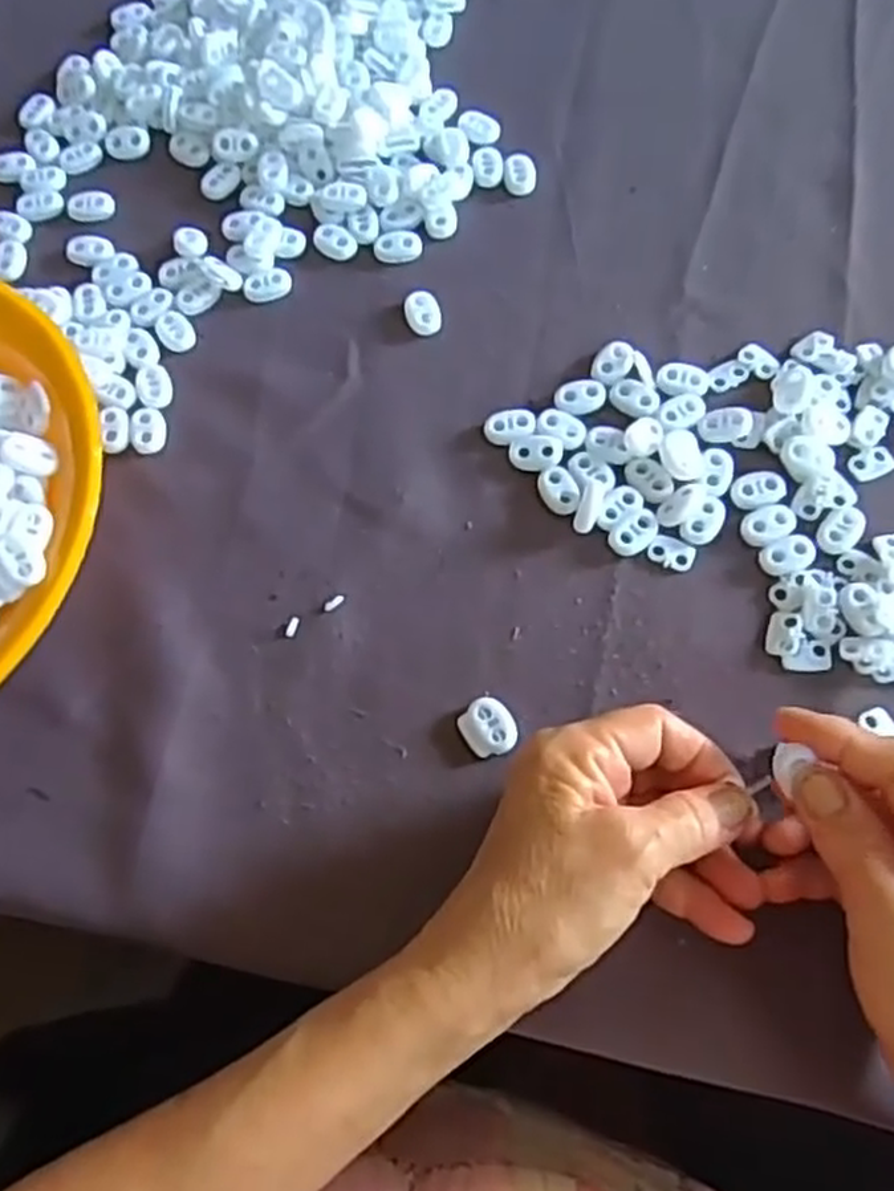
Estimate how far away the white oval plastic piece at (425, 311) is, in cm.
43.0
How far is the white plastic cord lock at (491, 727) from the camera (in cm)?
35.8
